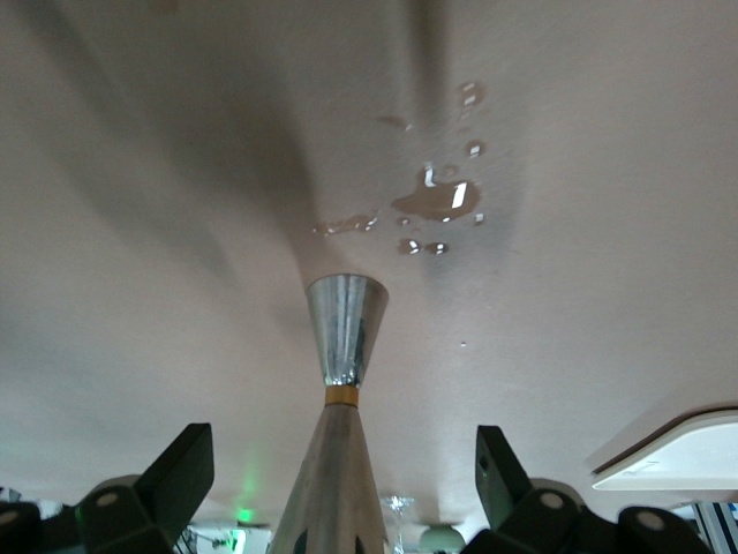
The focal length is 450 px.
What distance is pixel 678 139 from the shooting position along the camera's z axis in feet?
0.457

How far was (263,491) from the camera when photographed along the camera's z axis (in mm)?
715

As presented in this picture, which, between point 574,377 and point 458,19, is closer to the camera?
point 458,19

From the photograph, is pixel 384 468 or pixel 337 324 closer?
pixel 337 324

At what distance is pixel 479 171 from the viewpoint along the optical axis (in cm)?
15.3

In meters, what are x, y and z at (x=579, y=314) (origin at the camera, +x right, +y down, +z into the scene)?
(0.108, 0.017, 0.233)

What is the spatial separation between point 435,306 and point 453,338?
0.039 m

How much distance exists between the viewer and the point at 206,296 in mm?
223

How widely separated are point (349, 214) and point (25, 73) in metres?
0.105

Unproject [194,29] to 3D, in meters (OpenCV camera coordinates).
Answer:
(-0.046, -0.065, 0.114)

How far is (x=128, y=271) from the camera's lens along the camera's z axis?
206 millimetres

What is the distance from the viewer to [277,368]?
29.7 cm

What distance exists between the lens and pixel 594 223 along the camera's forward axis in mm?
173

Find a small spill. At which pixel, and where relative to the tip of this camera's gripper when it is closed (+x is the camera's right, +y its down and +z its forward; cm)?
[438, 202], offset (3.5, -9.2, 0.1)

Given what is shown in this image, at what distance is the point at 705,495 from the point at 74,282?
88.5 cm

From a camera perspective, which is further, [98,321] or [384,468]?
[384,468]

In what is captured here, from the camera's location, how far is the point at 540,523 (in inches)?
3.78

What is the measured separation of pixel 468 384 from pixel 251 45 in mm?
260
